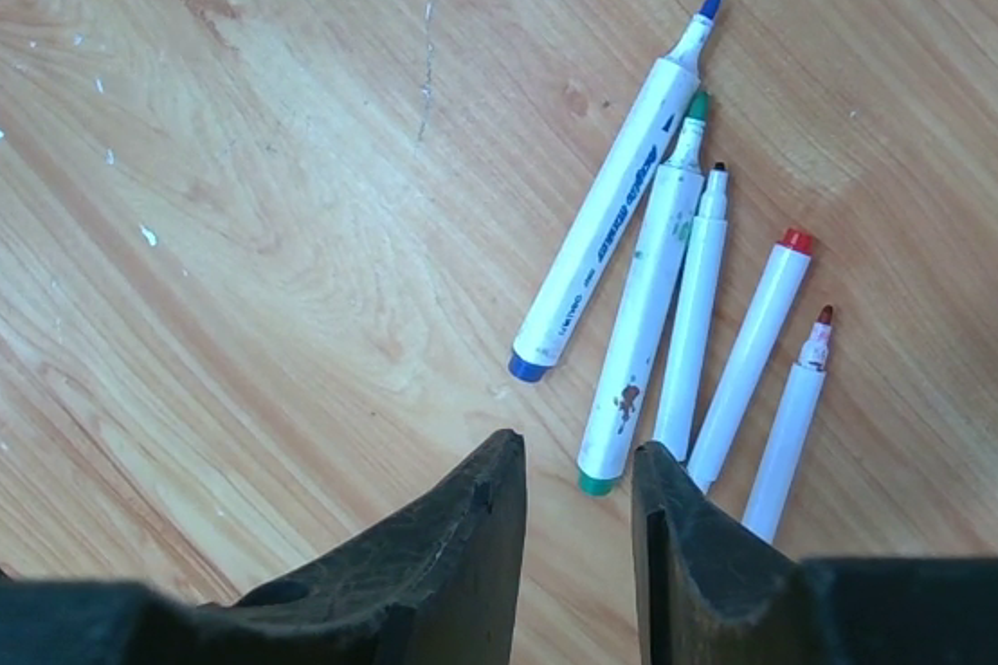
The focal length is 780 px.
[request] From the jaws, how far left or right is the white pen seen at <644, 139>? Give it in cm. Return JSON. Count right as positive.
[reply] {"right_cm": 1.5}
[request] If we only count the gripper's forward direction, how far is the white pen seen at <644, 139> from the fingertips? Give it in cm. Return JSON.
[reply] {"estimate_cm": 8.8}
